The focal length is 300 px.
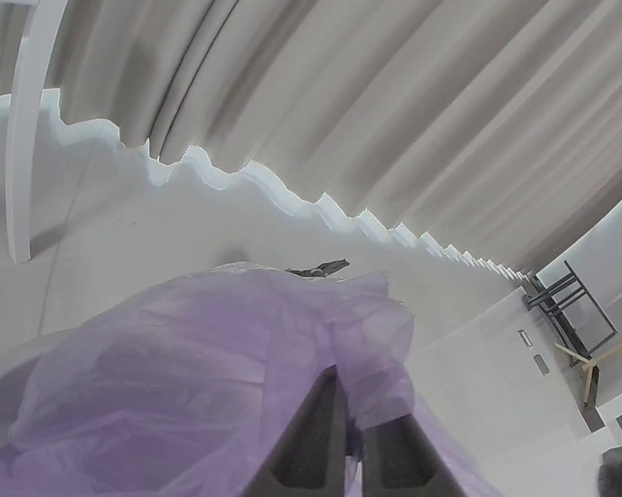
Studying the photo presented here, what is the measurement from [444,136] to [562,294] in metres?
2.026

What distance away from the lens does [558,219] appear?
1.457 m

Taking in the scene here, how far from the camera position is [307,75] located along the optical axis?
0.609 m

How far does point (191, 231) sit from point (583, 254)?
2739mm

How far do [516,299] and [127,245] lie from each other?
198.6 centimetres

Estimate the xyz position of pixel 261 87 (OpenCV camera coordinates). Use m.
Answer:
(-0.110, -0.335, 0.582)

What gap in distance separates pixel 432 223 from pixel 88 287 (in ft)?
3.516

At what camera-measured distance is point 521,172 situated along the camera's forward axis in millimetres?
980

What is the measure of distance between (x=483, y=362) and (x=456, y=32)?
1032 mm

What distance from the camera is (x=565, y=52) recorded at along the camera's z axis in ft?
1.900

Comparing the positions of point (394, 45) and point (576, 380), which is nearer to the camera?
point (394, 45)

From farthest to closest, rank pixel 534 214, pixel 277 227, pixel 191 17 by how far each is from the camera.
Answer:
pixel 534 214
pixel 277 227
pixel 191 17

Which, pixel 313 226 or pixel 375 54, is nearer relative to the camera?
pixel 375 54

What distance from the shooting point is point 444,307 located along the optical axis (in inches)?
40.91

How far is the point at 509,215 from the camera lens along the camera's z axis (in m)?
1.221

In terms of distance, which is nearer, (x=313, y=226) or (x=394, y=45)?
(x=394, y=45)

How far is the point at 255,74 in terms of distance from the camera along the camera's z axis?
1.857 feet

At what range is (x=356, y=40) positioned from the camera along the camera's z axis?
56.4 cm

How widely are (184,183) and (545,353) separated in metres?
1.870

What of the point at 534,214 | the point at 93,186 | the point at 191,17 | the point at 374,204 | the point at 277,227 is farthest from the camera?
the point at 534,214

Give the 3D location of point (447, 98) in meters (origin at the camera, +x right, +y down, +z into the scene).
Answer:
(0.347, -0.380, 0.667)

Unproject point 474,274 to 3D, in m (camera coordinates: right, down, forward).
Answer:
(0.845, 0.151, 1.454)

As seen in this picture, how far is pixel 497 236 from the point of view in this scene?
1366 millimetres
